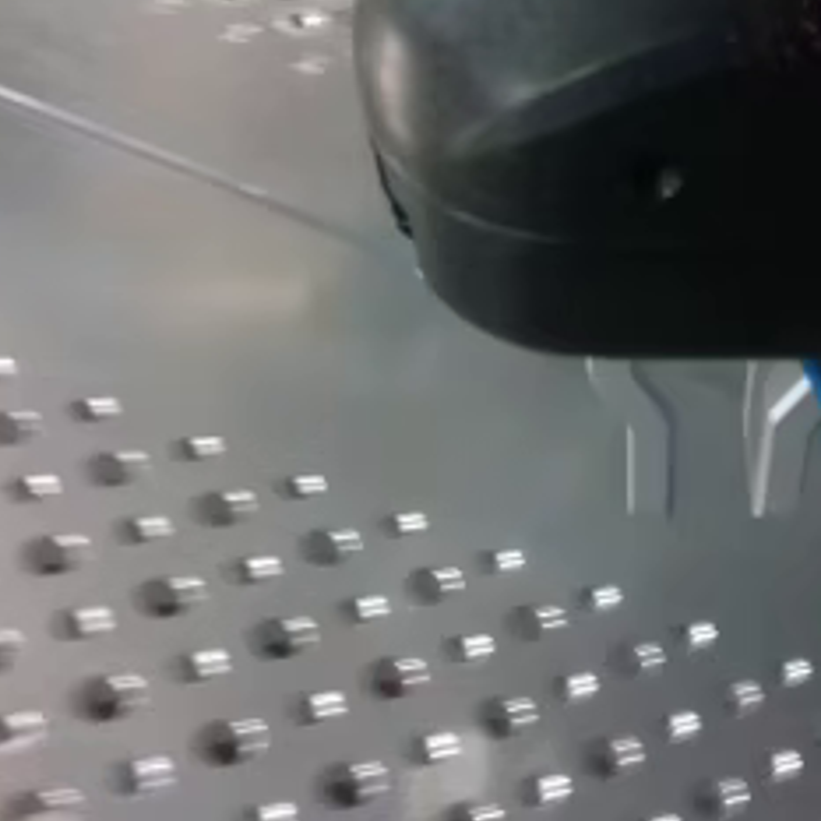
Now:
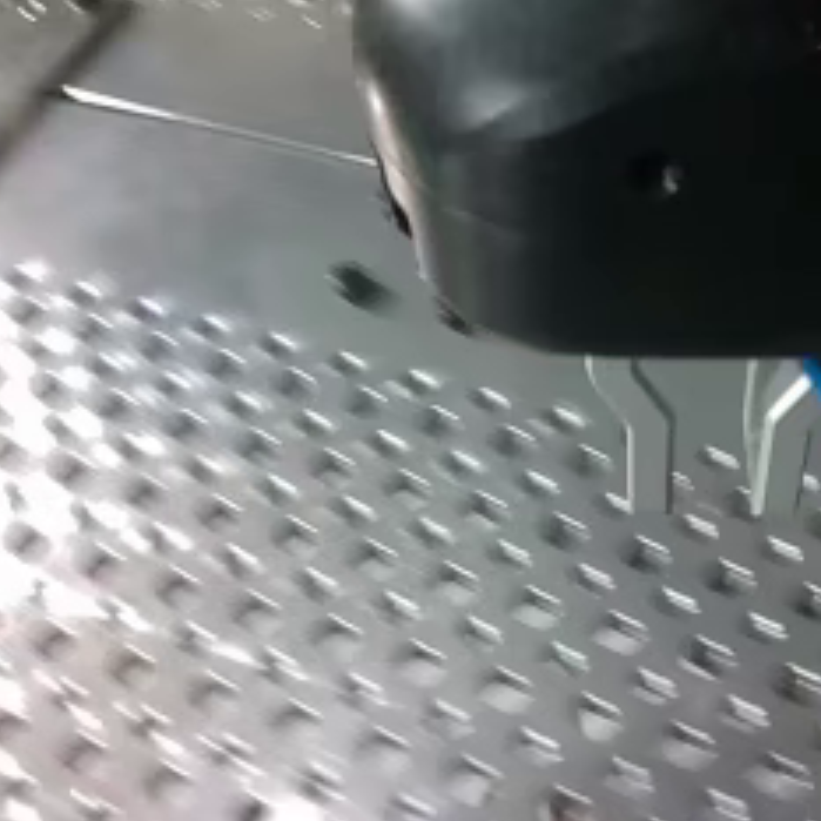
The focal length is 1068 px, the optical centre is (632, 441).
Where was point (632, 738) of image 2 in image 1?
out of view
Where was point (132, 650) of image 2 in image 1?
out of view
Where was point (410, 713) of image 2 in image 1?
out of view
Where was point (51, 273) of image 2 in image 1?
out of view
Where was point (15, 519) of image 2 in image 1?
out of view
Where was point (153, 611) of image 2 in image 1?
out of view
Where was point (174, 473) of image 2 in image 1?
out of view
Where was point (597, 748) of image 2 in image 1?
out of view
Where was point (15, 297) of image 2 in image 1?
out of view
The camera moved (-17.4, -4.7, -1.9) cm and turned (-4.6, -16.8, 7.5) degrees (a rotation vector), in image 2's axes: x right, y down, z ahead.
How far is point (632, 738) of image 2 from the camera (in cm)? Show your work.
Match in image 1: out of view, so can't triangulate
Depth ≈ 22.5 cm
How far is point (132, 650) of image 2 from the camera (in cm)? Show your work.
Match in image 1: out of view, so can't triangulate
Depth ≈ 24.0 cm
